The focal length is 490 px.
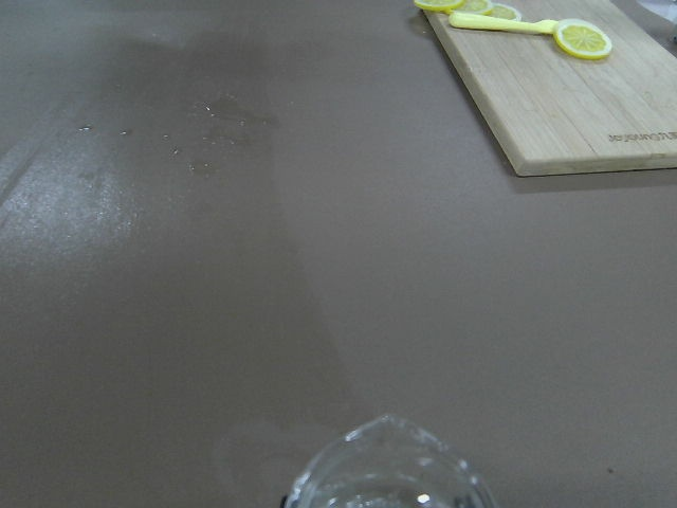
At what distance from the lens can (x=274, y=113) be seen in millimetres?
445

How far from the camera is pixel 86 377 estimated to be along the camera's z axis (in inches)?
10.59

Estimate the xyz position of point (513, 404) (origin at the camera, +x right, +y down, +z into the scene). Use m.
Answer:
(0.096, 0.084, 0.271)

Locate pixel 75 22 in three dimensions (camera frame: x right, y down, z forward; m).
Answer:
(-0.294, -0.256, 0.543)

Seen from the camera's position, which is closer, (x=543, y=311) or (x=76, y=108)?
(x=543, y=311)

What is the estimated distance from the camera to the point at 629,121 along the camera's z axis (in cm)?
43.3

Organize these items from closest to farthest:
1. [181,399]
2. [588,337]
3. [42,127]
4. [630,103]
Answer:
[181,399], [588,337], [42,127], [630,103]

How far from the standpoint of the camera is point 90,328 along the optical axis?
28.9 cm

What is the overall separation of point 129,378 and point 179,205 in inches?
5.43

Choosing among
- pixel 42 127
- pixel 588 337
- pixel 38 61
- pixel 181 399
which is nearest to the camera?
pixel 181 399

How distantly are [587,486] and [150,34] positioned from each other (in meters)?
0.565

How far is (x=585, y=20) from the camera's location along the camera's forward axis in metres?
0.571

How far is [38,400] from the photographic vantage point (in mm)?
259

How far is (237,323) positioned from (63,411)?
0.100m

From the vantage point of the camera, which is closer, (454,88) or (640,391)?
(640,391)

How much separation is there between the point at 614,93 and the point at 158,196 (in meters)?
0.422

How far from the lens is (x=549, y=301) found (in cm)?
31.9

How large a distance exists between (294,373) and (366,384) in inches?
1.62

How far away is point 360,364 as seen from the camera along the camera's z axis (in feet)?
0.926

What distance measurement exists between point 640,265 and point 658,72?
0.882 feet

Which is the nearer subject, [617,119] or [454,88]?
[617,119]

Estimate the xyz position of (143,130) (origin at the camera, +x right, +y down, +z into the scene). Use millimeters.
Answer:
(-168, -104, 419)

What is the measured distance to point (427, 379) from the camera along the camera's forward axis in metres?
0.278
